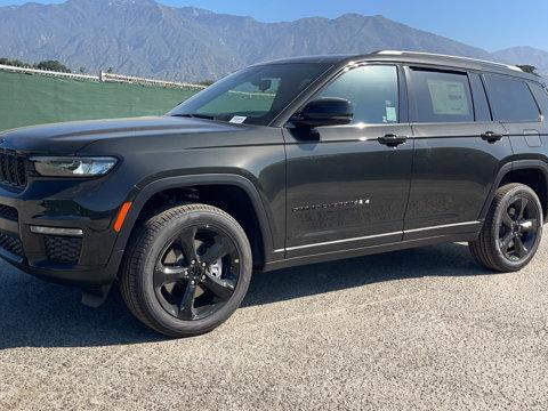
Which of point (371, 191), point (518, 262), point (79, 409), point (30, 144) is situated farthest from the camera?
point (518, 262)

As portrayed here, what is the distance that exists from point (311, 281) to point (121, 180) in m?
2.16

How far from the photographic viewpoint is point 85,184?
3194 millimetres

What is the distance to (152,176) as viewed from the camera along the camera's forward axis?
10.9 feet

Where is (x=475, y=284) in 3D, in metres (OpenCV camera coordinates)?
(1.69, 0.67, 5.01)

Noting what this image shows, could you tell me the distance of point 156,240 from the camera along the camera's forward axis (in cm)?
337

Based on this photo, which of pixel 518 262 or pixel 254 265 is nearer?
pixel 254 265

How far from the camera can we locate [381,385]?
3110 mm

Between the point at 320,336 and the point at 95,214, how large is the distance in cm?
158

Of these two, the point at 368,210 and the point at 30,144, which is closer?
the point at 30,144

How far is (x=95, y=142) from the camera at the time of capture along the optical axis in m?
3.25

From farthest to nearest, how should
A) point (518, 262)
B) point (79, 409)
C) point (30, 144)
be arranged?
point (518, 262)
point (30, 144)
point (79, 409)

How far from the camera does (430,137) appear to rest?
4542 millimetres

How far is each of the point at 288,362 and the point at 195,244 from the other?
90 centimetres

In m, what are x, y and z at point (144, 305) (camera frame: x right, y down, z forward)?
(-0.75, 0.58, 3.39)

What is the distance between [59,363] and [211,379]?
0.85 meters

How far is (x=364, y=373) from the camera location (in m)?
3.23

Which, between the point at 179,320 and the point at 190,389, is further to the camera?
the point at 179,320

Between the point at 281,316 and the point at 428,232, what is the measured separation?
145 cm

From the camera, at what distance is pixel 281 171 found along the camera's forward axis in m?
3.78

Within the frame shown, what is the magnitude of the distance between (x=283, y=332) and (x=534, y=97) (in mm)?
3544

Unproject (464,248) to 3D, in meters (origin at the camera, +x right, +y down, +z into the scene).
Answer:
(2.02, 0.46, 6.36)

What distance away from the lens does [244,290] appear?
379 cm
